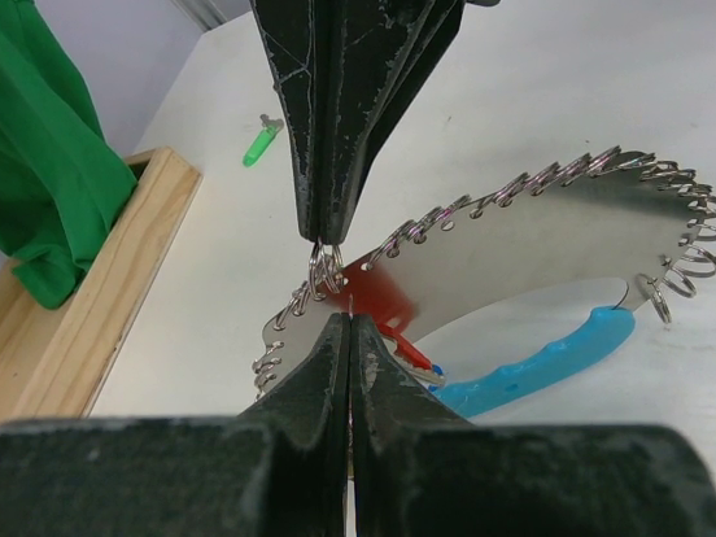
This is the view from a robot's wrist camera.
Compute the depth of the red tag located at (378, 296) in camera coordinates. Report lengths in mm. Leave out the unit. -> 168
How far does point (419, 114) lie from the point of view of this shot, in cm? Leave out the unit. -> 39.7
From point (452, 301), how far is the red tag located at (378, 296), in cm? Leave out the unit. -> 2.7
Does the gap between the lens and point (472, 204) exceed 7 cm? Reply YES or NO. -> YES
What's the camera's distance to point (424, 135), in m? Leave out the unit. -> 0.382
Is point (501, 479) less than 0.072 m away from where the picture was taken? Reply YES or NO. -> YES
